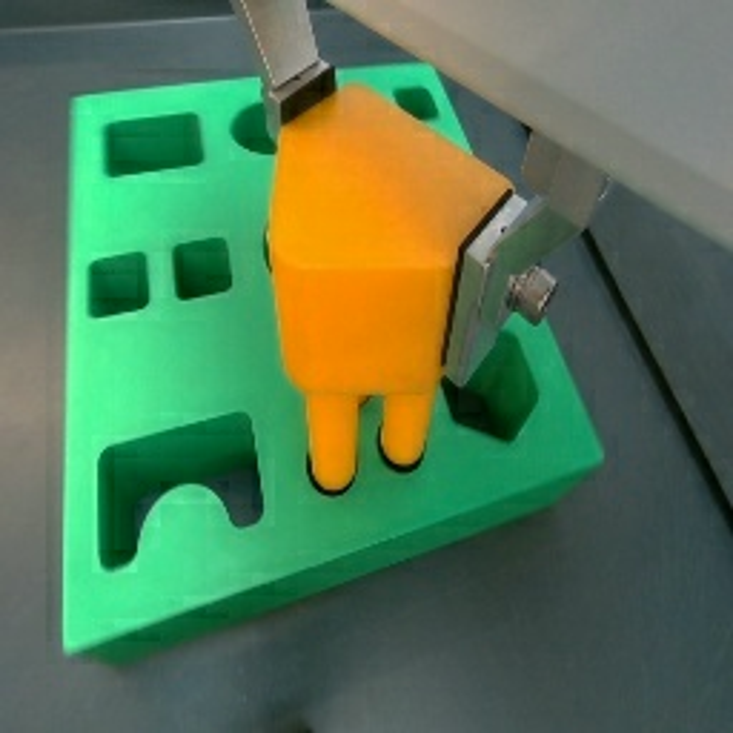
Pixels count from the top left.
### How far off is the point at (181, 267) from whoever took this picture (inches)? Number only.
9.1

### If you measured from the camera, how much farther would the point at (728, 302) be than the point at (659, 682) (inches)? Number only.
1.9

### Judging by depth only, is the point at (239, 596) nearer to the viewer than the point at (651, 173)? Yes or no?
No

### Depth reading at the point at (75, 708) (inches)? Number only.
7.4

